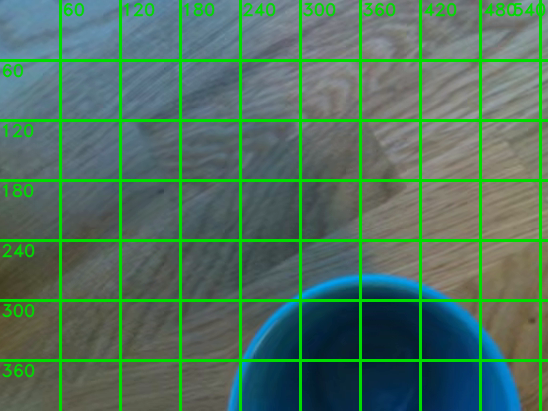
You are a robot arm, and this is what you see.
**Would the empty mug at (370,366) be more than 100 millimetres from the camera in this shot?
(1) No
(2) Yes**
(2)

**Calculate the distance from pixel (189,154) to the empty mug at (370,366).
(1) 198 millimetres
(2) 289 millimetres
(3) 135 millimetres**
(3)

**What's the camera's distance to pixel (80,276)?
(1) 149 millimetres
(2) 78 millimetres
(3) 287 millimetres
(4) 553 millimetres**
(3)

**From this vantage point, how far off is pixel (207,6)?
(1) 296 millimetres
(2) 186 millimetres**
(1)

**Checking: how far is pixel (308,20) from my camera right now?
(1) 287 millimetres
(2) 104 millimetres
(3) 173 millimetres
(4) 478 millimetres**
(1)

